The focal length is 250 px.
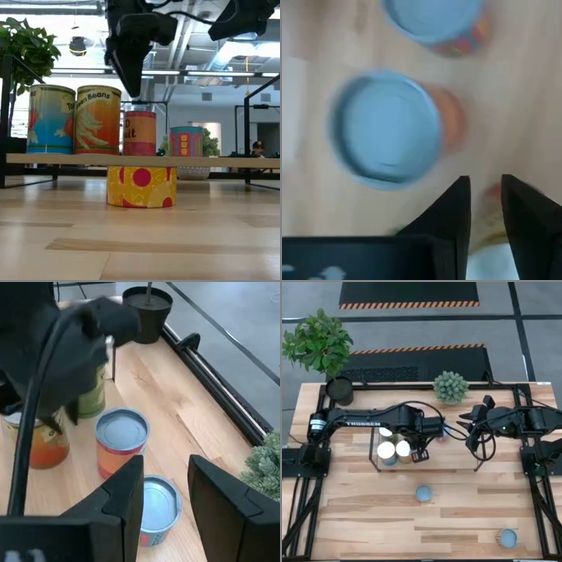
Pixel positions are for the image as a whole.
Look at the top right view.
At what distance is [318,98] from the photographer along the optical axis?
11.75 inches

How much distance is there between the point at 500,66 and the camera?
0.699ft

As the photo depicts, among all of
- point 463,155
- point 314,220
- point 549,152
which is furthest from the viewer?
point 314,220

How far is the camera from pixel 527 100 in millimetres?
209

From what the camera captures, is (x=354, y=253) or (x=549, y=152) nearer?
(x=354, y=253)

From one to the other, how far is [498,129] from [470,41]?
0.267 feet

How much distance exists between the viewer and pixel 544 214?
0.211ft

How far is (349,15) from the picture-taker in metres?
0.27

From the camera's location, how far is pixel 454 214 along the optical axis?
6.8cm

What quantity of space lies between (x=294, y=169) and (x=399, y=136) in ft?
0.75

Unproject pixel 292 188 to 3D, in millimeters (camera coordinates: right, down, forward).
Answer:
(-152, 57, 325)

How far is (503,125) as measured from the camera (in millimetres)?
221

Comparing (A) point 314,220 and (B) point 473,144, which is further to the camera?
(A) point 314,220

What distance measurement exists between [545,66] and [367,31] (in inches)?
7.09

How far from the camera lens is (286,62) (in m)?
0.30

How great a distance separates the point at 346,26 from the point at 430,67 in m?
0.10

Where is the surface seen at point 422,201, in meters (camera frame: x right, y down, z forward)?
(0.001, 0.057, 0.233)

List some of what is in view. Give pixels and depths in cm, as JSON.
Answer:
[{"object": "red can", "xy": [389, 127], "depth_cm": 14.4}]
